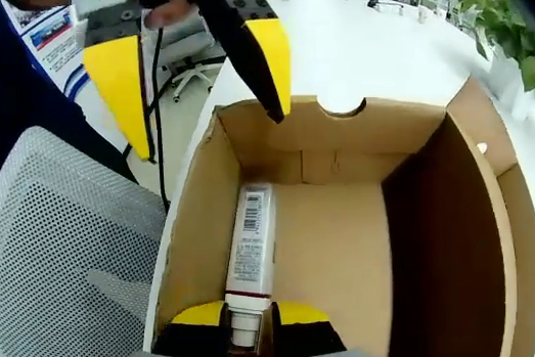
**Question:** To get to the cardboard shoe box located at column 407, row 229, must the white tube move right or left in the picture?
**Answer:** Right.

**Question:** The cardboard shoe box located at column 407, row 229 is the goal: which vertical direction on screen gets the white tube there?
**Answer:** Up.

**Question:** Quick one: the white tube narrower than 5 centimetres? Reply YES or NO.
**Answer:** YES.

